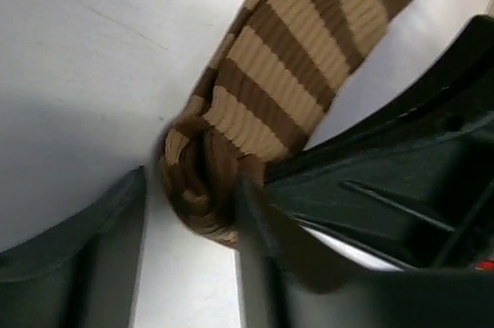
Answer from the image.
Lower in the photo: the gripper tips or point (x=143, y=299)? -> In the photo, point (x=143, y=299) appears lower than the gripper tips.
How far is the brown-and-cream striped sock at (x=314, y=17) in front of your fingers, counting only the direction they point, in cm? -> 6.6 cm forward.
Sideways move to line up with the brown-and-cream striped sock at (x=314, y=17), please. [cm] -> Best guess: 4.7 cm to the right.
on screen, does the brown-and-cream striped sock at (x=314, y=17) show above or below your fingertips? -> In the shot, the brown-and-cream striped sock at (x=314, y=17) is above the fingertips.
